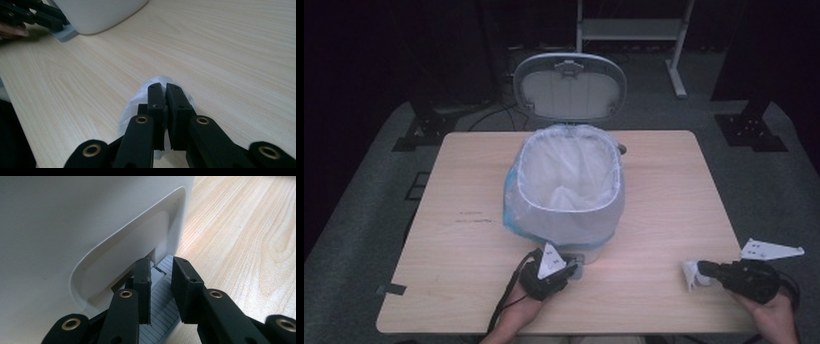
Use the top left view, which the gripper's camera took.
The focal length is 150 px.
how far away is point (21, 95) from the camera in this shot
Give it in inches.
The camera is 8.4 inches from point (21, 95).
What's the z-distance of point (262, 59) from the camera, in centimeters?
Point (262, 59) sits about 17.5 centimeters away.
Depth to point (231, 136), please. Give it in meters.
Point (231, 136) sits about 0.133 meters away.
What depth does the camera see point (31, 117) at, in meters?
The camera is 0.186 meters from point (31, 117).
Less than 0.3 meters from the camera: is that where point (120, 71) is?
Yes
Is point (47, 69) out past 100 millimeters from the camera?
Yes
